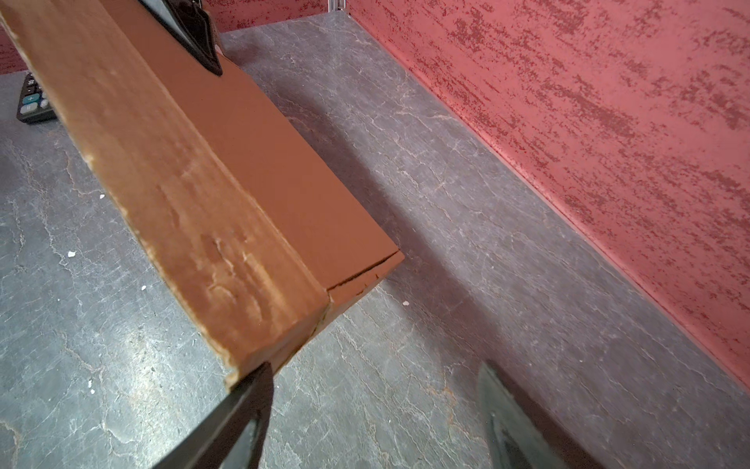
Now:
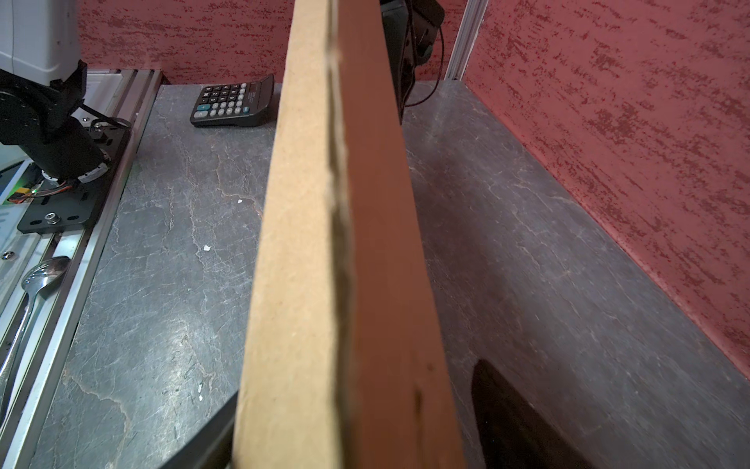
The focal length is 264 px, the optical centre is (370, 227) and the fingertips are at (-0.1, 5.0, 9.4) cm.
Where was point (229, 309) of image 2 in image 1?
[109, 305]
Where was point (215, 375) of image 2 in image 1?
[104, 367]
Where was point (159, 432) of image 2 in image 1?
[53, 432]
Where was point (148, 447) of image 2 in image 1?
[45, 448]
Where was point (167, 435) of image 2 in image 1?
[63, 432]
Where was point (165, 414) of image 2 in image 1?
[56, 416]
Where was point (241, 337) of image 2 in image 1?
[127, 325]
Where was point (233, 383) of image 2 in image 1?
[124, 368]
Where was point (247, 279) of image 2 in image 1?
[123, 272]
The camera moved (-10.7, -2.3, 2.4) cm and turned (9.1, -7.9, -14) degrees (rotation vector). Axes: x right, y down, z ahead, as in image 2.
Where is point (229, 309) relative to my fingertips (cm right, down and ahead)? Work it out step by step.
Same point in image 1: (109, 305)
Lens distortion: small
Corrected for the turn = (109, 305) rotated by (-9.1, 7.9, 14) degrees = (150, 283)
Disparity in x = 150 - 229 = -79 px
Pixels from centre = 150 - 370 = -220 px
Depth = (focal length × move right - pixels from centre × move ahead) / disparity = (264 × (-10.7) - (-220) × 2.4) / (-79) = (-2824.8 - (-528)) / (-79) = -2296.8 / (-79) = 29.1 cm
Right of the camera ≈ -15.6 cm
Down from the camera ≈ 8.4 cm
Offset = (right, down, depth) - fingertips = (-15.6, 8.4, 29.1) - (-0.1, 5.0, 9.4) = (-15.5, 3.4, 19.7) cm
Between the fingers? no
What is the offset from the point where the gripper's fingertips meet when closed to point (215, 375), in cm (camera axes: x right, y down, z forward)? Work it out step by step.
Same point in image 1: (104, 367)
Lens distortion: small
Corrected for the turn = (104, 367) rotated by (-9.1, 7.9, 14) degrees = (125, 339)
Disparity in x = 125 - 215 = -90 px
Pixels from centre = 125 - 370 = -245 px
Depth = (focal length × move right - pixels from centre × move ahead) / disparity = (264 × (-10.7) - (-245) × 2.4) / (-90) = (-2824.8 - (-588)) / (-90) = -2236.8 / (-90) = 24.9 cm
Right of the camera ≈ -14.8 cm
Down from the camera ≈ 13.1 cm
Offset = (right, down, depth) - fingertips = (-14.8, 13.1, 24.9) - (-0.1, 5.0, 9.4) = (-14.7, 8.1, 15.5) cm
Between the fingers? no
